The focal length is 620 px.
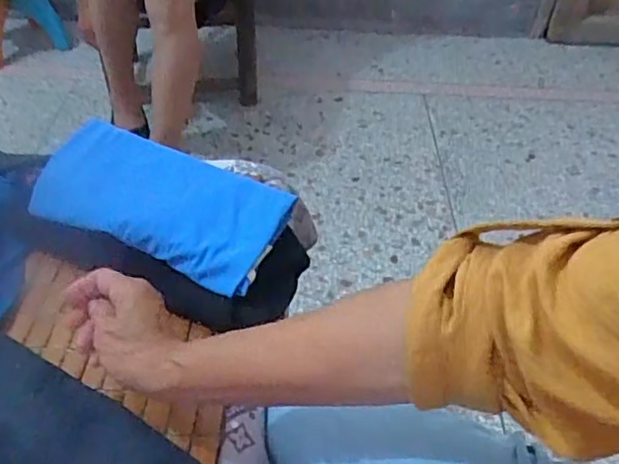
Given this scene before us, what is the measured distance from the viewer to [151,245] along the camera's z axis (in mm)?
576

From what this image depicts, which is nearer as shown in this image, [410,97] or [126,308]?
[126,308]

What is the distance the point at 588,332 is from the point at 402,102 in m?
1.59

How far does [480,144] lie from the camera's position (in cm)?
164.9

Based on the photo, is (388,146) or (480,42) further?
(480,42)

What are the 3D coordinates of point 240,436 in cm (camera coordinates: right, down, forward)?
(-5.5, 16.1, 48.9)

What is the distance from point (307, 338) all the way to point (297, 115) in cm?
136.1

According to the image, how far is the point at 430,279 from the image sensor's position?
0.34 meters

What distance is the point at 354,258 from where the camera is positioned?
128.9 centimetres

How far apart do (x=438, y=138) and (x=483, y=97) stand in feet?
0.95

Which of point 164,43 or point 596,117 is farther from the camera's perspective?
point 596,117

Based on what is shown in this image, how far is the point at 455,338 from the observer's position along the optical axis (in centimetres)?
33.7

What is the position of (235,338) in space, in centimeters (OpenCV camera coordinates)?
(-5.0, 7.1, 41.7)

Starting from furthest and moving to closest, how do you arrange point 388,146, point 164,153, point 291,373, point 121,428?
point 388,146 > point 164,153 > point 121,428 > point 291,373

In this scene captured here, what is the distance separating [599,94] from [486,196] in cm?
69.1

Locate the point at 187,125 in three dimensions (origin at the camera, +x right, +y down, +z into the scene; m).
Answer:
(-0.321, -0.278, 1.620)

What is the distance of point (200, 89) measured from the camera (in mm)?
1637

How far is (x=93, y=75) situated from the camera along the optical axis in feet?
5.83

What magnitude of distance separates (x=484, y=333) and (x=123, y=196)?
384mm

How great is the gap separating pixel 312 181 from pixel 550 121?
74.4 cm

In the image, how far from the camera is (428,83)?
6.180 ft

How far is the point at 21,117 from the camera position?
5.465 feet

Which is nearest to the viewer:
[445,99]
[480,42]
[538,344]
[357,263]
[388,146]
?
[538,344]
